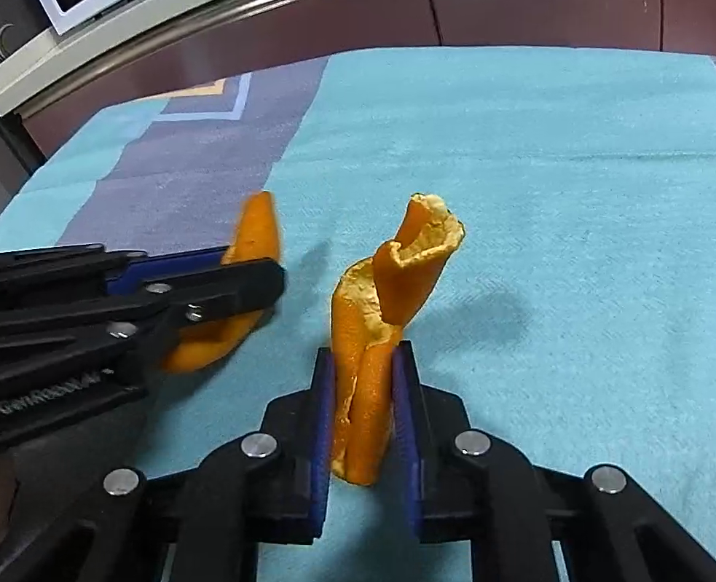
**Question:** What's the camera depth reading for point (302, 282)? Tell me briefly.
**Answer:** Depth: 173 mm.

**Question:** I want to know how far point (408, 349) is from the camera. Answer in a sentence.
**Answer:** Its depth is about 117 mm.

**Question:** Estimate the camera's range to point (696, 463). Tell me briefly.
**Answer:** 90 mm or so.

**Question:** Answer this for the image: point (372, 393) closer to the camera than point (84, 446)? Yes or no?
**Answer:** Yes.

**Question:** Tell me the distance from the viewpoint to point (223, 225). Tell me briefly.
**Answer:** Estimated at 212 mm.

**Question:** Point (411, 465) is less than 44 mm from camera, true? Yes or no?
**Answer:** No.

